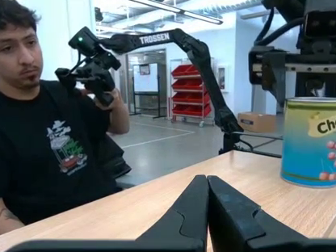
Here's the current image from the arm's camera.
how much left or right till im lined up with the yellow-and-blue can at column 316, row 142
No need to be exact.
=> 5 in right
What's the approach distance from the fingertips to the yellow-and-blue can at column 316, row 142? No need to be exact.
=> 6 in
